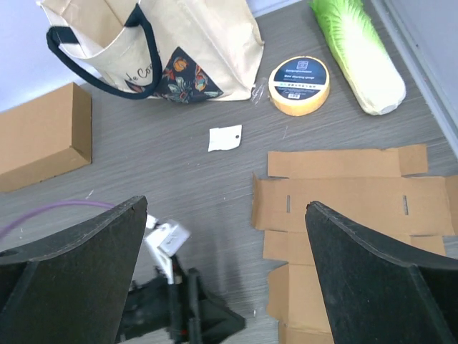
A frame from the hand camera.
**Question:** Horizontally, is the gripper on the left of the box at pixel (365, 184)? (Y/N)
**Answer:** Y

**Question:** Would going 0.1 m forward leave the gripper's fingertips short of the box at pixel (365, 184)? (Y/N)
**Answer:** Y

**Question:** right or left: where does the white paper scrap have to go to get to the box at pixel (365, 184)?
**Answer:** right

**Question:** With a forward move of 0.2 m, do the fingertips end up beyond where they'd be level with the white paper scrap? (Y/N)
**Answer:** N

